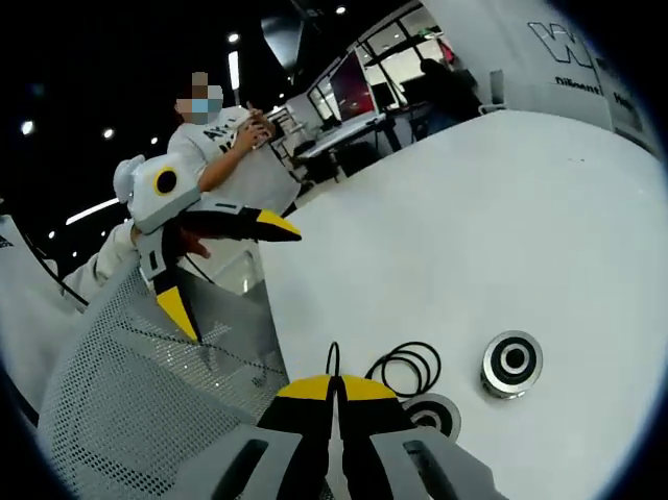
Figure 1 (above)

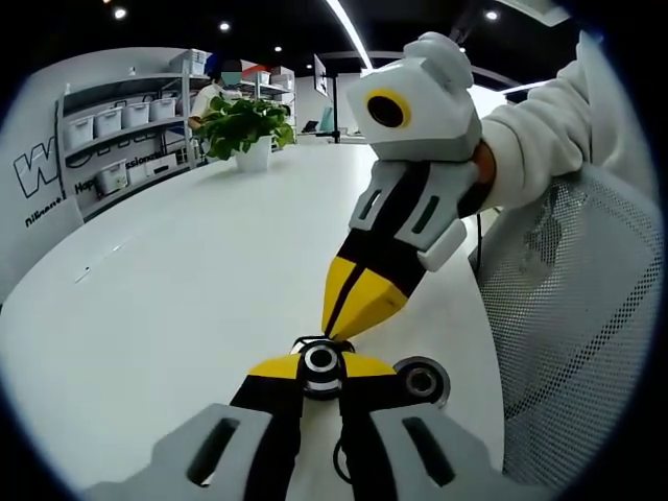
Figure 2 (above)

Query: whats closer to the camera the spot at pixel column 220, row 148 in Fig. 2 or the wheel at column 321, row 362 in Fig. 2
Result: Pretty sure it's the wheel at column 321, row 362 in Fig. 2.
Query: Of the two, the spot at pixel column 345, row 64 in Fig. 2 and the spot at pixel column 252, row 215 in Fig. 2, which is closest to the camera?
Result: The closer one is the spot at pixel column 252, row 215 in Fig. 2.
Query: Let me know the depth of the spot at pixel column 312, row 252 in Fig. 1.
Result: 32.6 centimetres or so.
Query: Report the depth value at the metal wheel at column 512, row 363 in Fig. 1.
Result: That's 8.9 centimetres.
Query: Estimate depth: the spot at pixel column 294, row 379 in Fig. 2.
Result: It's roughly 8.4 centimetres from the lens.
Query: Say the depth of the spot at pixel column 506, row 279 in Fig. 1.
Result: I'd say 14.7 centimetres.
